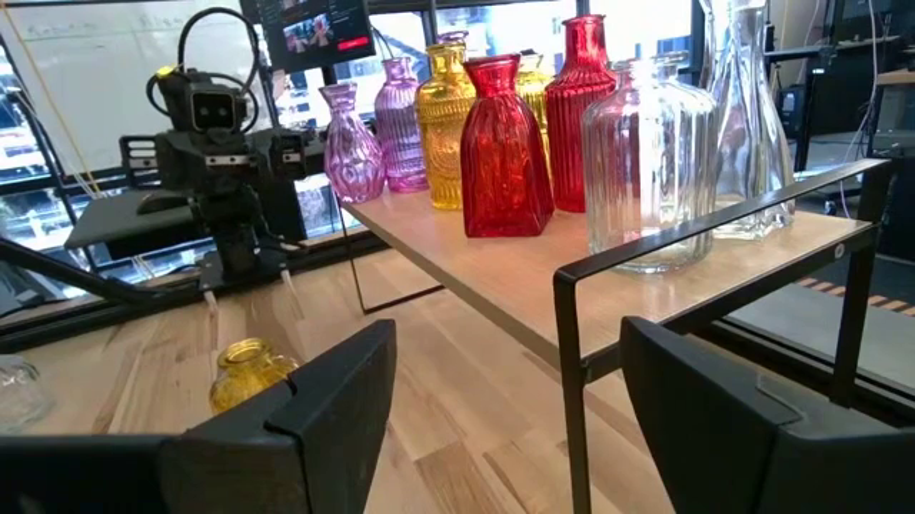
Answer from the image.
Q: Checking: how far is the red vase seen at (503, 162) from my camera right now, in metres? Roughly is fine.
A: 0.29 m
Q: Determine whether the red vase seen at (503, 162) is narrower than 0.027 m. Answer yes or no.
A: No
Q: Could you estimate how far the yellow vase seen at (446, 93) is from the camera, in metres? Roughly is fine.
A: 0.36 m
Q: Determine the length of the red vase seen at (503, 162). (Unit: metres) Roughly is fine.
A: 0.11 m
